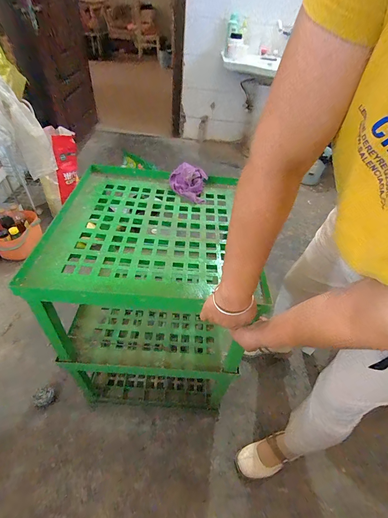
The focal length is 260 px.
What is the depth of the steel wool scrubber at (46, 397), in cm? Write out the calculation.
Edge pixels: (32, 397), (57, 397)
Real size: about 9.3 cm
Size in the image = 57 - 32 = 25 px
Distance = focal length * real size / size in the image = 260 * 9.3 / 25 = 96.7 cm
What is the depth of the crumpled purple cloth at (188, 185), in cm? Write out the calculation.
Edge pixels: (168, 182), (204, 201)
Real size: about 12.2 cm
Size in the image = sqrt((204 - 168)^2 + (201 - 182)^2) = 41 px
Distance = focal length * real size / size in the image = 260 * 12.2 / 41 = 77.4 cm
